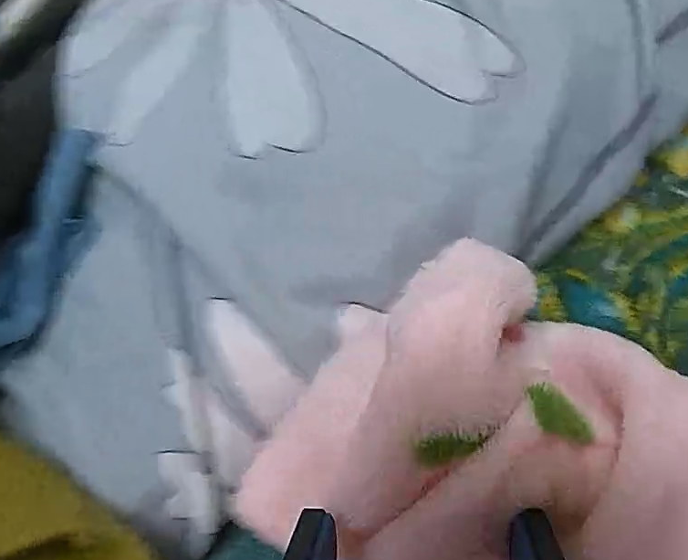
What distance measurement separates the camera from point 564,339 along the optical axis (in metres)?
0.120

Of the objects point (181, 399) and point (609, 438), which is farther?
point (181, 399)

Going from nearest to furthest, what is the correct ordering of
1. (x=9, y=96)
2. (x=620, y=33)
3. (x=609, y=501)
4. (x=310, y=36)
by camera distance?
(x=609, y=501)
(x=620, y=33)
(x=310, y=36)
(x=9, y=96)

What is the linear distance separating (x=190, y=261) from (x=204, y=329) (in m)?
0.024

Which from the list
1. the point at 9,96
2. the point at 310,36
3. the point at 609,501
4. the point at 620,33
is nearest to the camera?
the point at 609,501

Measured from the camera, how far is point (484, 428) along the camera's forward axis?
0.111 m

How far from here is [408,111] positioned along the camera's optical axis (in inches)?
6.56

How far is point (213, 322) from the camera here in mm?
185

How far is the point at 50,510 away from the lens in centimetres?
16.4

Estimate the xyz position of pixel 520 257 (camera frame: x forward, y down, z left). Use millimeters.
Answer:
(177, -8, -57)

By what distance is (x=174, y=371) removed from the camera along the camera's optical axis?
189 mm

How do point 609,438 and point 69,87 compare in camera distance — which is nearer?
point 609,438

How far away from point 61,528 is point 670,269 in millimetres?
228

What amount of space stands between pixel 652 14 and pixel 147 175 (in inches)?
7.06

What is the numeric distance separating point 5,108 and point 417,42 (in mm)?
175

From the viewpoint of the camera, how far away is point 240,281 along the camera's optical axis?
17.7 cm

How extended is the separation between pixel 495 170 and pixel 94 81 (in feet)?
0.565

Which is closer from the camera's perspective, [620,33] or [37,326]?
[620,33]

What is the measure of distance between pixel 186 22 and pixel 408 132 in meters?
0.113

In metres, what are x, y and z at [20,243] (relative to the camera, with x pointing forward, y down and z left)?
(0.207, -0.021, 0.136)

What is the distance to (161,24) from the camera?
213mm

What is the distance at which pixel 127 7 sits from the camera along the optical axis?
22.8cm

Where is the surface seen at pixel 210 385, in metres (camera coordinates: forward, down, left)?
(0.186, 0.035, 0.046)
